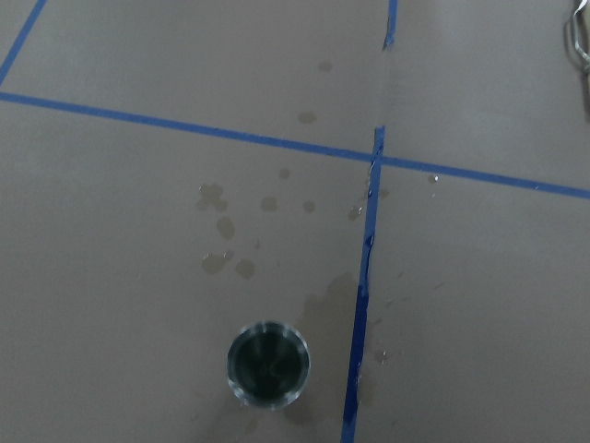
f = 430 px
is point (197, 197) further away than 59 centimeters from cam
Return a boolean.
False
